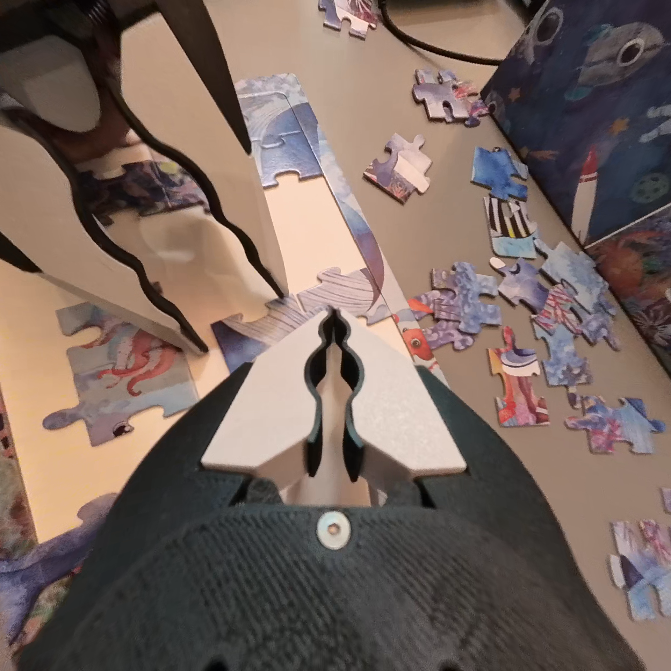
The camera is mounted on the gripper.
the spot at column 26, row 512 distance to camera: 0.12 m
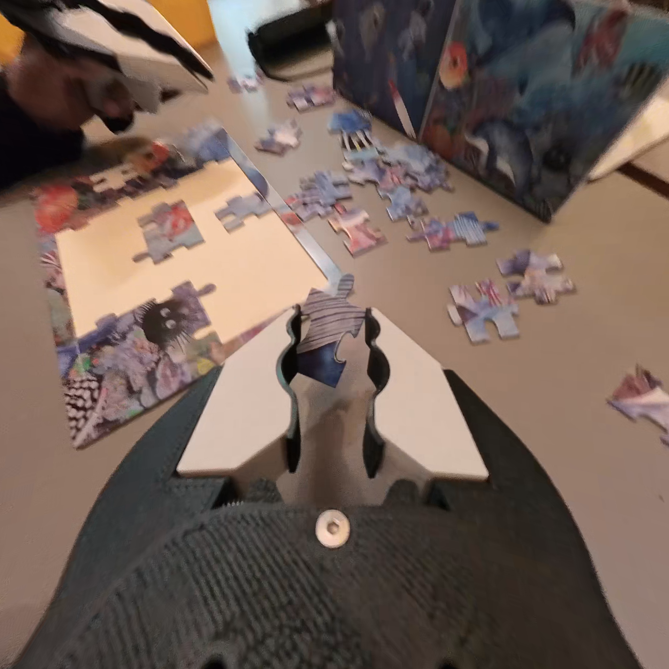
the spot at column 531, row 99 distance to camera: 0.20 m
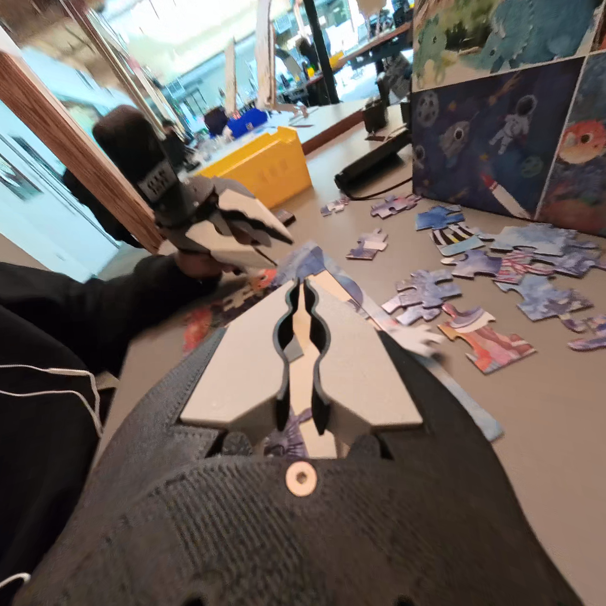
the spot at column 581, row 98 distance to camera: 0.17 m
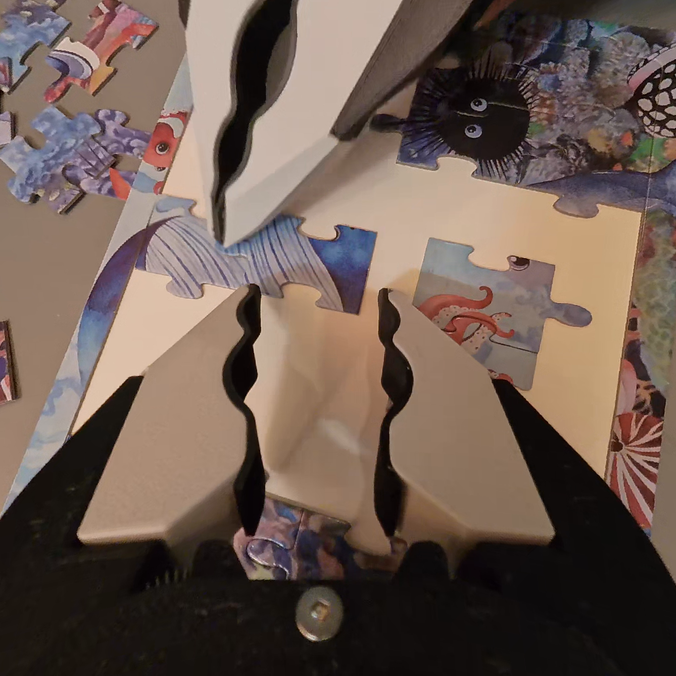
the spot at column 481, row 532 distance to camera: 0.06 m
